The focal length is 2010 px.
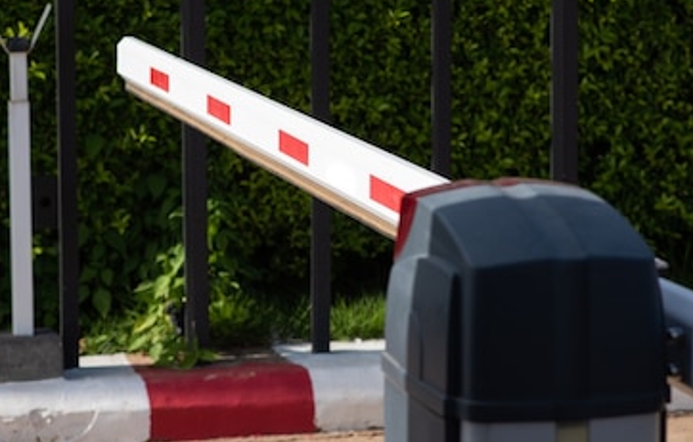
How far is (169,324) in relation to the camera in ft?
19.2

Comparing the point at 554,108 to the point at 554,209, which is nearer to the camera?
the point at 554,209

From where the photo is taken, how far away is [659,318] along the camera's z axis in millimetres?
2008

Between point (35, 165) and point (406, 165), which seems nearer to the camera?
point (406, 165)

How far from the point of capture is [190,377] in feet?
18.0

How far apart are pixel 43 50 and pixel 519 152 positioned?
5.11 ft

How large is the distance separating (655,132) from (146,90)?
2238 millimetres

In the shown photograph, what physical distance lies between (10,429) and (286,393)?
2.47ft

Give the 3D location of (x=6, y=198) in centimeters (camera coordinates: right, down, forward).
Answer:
(-100, -7, 589)

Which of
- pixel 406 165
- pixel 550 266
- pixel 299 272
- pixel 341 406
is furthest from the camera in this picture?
pixel 299 272

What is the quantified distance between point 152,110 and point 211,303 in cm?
60

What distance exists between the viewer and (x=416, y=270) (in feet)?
6.81

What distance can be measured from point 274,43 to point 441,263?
4.15 m

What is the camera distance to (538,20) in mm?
6371

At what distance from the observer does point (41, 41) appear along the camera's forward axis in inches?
236

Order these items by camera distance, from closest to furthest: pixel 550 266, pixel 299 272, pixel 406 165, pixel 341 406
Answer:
pixel 550 266 < pixel 406 165 < pixel 341 406 < pixel 299 272

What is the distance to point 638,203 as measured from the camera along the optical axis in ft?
21.7

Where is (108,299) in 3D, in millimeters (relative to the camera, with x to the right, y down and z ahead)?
(-720, 238, 6068)

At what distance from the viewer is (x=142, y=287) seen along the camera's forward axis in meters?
6.01

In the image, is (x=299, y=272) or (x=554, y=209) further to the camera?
(x=299, y=272)

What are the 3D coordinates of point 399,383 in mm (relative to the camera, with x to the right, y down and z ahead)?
(56, 172, 2135)

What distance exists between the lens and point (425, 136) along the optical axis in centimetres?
632

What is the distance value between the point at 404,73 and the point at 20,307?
5.04 ft
